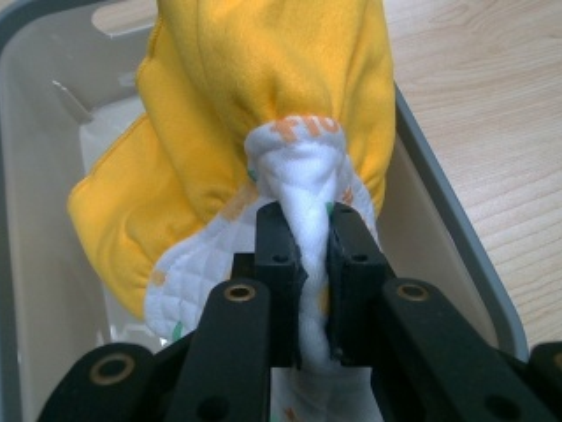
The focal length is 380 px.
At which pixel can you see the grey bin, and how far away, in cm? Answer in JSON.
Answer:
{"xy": [455, 229], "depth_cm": 15.9}

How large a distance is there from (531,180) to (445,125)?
66 mm

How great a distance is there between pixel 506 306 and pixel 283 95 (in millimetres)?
118

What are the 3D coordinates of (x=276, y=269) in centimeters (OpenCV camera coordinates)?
(-0.1, 1.2, 7.7)

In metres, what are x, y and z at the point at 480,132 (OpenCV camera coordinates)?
(0.139, -0.055, 0.272)

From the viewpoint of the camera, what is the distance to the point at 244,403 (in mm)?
49

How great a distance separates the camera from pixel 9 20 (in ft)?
0.667

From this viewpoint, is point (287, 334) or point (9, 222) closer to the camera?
point (287, 334)

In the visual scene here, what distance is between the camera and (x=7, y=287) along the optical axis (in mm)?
156

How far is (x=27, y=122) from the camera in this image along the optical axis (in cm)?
21.2

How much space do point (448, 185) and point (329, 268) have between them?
0.098 metres

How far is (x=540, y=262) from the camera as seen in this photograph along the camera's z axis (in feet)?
0.784

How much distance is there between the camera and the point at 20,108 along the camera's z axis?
208 millimetres

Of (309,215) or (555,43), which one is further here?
(555,43)

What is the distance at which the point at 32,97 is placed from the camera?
22.4 cm

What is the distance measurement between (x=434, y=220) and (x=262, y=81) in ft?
0.379

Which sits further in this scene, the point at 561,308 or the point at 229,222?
the point at 561,308

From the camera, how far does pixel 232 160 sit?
132 millimetres

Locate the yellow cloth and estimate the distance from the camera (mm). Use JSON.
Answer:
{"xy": [262, 106], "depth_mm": 89}
